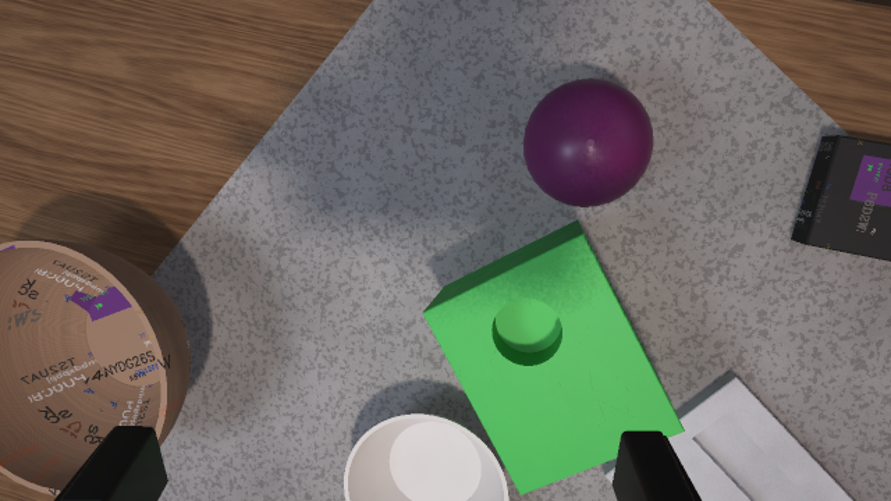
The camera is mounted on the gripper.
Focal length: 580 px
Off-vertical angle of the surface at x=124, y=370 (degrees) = 90
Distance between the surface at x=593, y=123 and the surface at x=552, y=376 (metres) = 0.109
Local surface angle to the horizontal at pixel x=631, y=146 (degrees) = 37
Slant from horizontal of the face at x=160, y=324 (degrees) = 82
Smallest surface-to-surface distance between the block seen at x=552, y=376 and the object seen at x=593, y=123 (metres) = 0.009
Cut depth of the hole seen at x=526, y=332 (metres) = 0.018
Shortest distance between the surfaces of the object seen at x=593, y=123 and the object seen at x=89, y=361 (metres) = 0.189
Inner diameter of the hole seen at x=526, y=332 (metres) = 0.031
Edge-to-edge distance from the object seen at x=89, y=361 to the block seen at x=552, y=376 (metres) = 0.125
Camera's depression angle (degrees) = 76
